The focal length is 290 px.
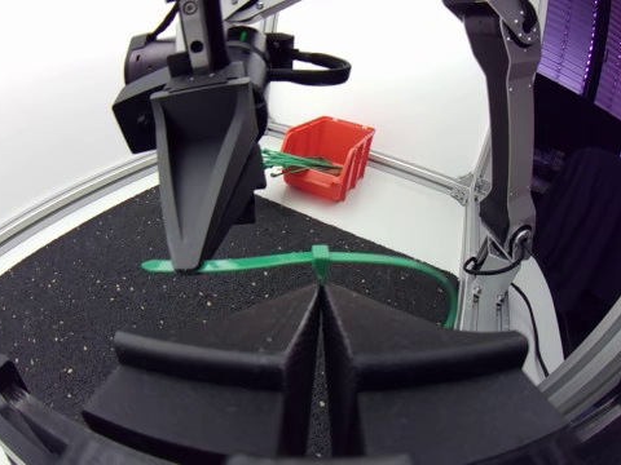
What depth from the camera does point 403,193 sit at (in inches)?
26.99

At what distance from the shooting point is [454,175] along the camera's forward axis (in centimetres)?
72.7

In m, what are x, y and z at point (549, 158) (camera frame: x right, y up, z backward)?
(1.379, 0.402, -1.241)

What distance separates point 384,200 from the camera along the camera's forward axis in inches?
25.27

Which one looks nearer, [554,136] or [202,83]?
[202,83]

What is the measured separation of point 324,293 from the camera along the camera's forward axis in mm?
97

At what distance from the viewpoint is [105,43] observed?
382mm

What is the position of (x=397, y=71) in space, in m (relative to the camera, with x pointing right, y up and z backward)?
(0.228, 0.420, -0.662)

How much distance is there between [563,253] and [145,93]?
3.834 feet

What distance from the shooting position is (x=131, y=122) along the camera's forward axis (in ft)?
0.50

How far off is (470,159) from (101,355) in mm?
859

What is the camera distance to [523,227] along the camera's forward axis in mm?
311

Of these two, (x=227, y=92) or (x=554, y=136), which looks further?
(x=554, y=136)

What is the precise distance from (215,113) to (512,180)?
0.33 m

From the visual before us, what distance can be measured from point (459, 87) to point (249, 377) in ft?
2.58

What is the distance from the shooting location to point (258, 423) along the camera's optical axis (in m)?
0.03

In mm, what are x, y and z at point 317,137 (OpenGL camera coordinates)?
(17, 234, -696)

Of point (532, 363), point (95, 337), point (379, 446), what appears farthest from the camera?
point (532, 363)

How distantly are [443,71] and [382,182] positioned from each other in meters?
0.34

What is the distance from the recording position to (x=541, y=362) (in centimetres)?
29.2

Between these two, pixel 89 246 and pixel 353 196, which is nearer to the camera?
pixel 89 246

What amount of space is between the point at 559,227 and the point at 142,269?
1115 mm

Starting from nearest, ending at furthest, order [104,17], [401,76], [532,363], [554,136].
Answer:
1. [532,363]
2. [104,17]
3. [401,76]
4. [554,136]
